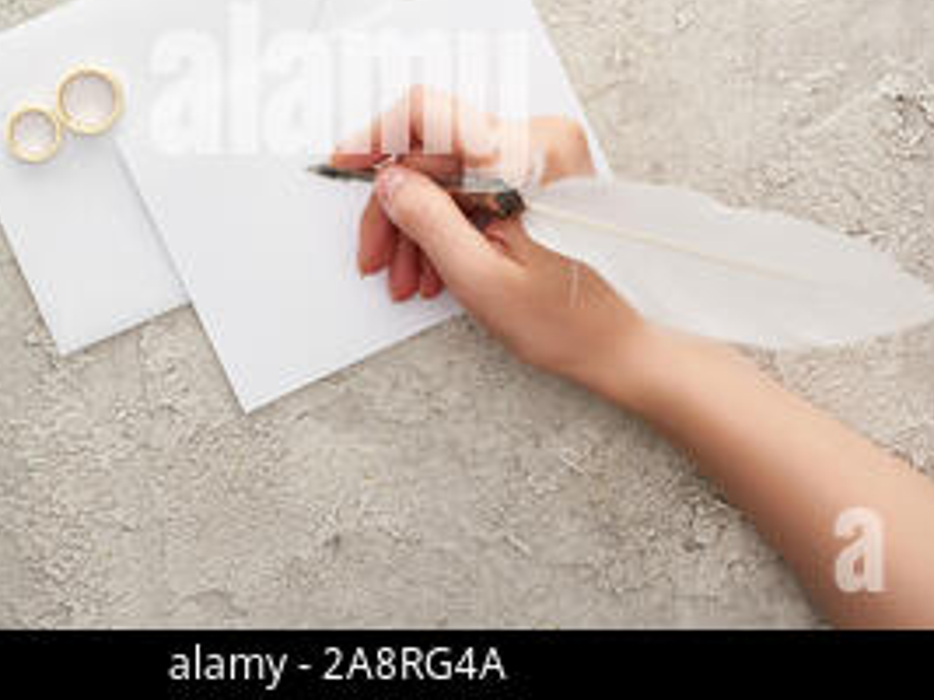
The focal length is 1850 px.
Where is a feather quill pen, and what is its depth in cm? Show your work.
Pixel: (711, 260)
Opposite edges: (313, 169), (928, 316)
Size in the image = √((928 - 313)² + (316 - 169)²) = 632 px
True size ≈ 19.9 cm
Distance from the camera = focal length × true size / size in the image = 1850 × 19.9 / 632 = 58.3 cm
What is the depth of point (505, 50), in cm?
69.5
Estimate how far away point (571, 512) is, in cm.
69.6
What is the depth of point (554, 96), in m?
0.69
